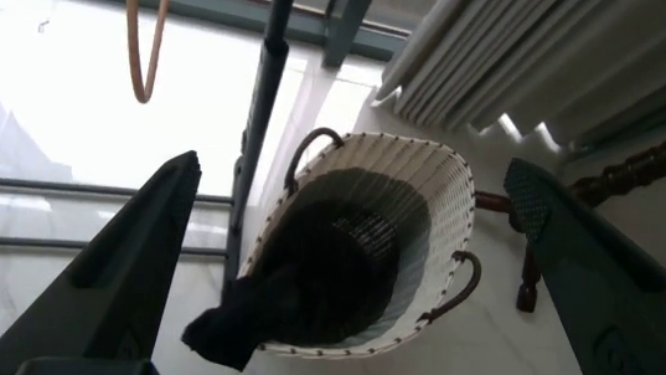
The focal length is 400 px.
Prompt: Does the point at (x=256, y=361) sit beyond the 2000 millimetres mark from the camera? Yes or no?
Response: no

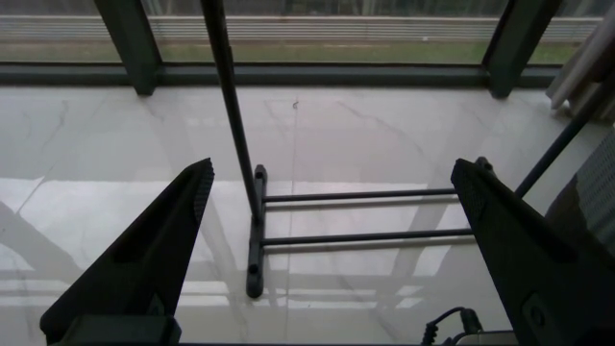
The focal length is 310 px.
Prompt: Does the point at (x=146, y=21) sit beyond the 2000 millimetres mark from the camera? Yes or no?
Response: no

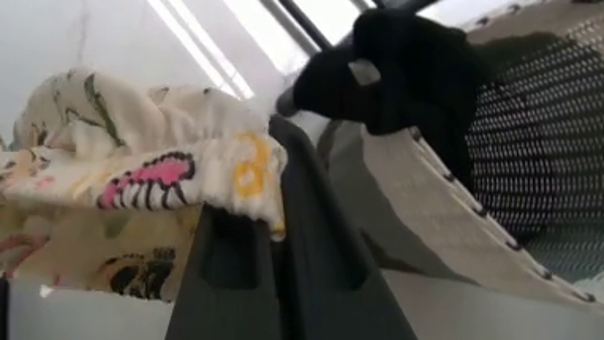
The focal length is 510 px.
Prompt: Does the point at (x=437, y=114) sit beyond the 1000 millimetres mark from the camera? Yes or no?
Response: no

